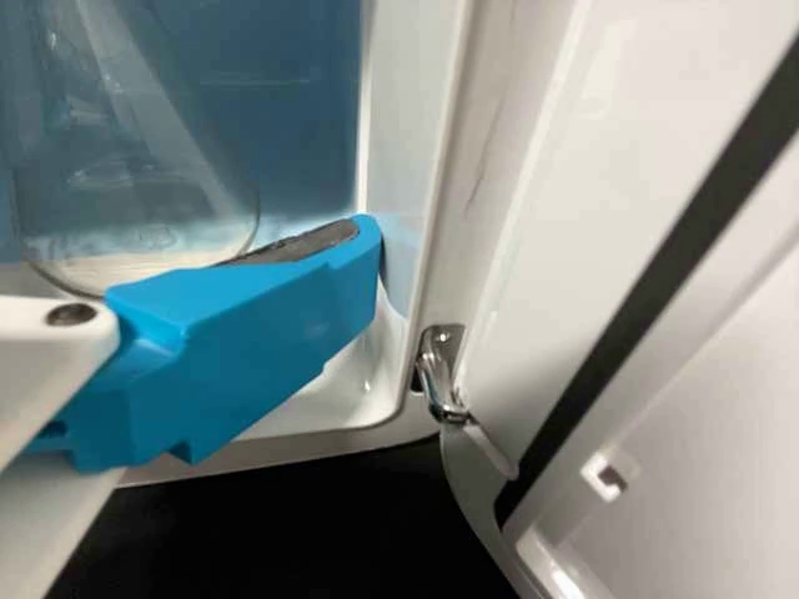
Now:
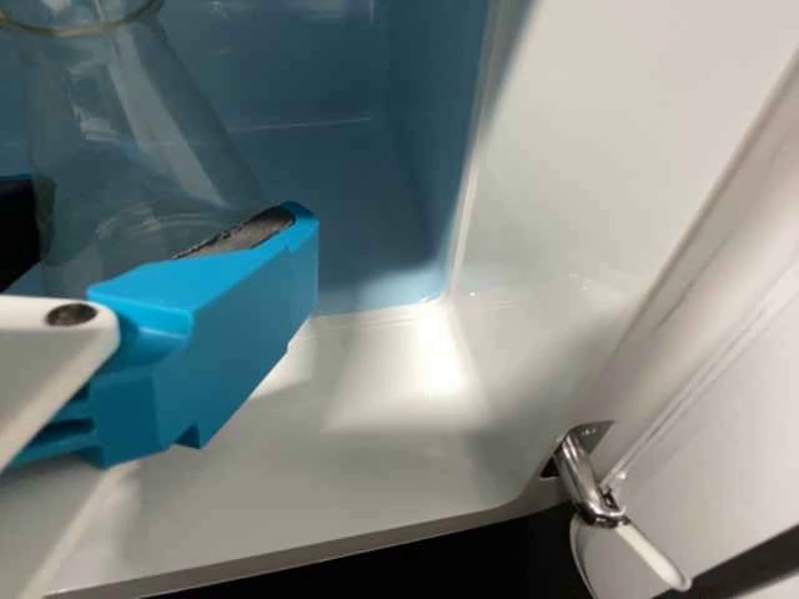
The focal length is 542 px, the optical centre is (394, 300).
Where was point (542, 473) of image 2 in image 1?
[412, 385]
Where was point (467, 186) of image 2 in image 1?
[365, 122]
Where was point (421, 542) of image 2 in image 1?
[310, 461]
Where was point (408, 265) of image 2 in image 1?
[327, 212]
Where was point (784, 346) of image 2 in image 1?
[546, 206]
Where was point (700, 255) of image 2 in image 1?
[482, 125]
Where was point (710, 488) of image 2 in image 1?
[518, 364]
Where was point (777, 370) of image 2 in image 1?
[544, 231]
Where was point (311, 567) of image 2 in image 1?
[201, 478]
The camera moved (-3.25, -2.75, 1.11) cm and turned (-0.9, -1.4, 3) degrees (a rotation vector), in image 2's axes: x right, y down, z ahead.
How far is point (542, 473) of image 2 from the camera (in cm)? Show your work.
Match in image 1: (412, 385)
Lens distortion: small
Corrected for the turn = (412, 385) rotated by (0.9, 1.4, -3) degrees = (429, 375)
Shift in x = 429 - 542 = -113 px
Pixels from centre = 429 - 394 = 35 px
Depth = (focal length × move right - pixels from centre × move ahead) / shift = (542 × (-3.25) - 35 × 1.11) / (-113) = (-1761.5 - 38.85) / (-113) = -1800.35 / (-113) = 15.9 cm
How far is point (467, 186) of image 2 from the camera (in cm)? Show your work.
Match in image 1: (365, 122)
Lens distortion: small
Corrected for the turn = (365, 122) rotated by (0.9, 1.4, -3) degrees = (369, 114)
Shift in x = 369 - 467 = -98 px
Pixels from centre = 369 - 394 = -25 px
Depth = (focal length × move right - pixels from centre × move ahead) / shift = (542 × (-3.25) - (-25) × 1.11) / (-98) = (-1761.5 - (-27.75)) / (-98) = -1733.75 / (-98) = 17.7 cm
